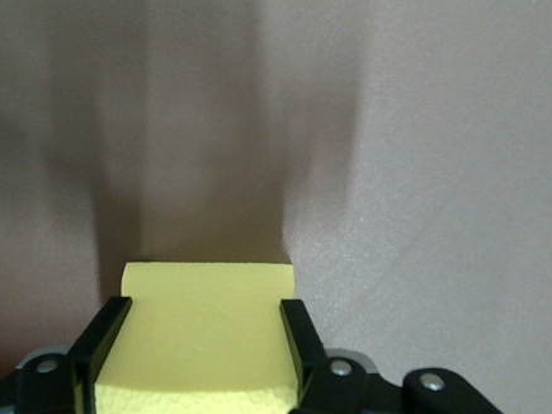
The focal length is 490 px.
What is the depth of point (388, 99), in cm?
15.8
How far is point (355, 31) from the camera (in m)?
0.152
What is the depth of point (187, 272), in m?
0.170
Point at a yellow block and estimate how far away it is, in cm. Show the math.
Pixel: (197, 377)
Endpoints: (108, 358), (289, 358)
Span in pixels = 289 - 108 = 181 px
True span ~ 4.9 cm
Depth = focal length * true span / span in pixels = 490 * 4.9 / 181 = 13.3 cm
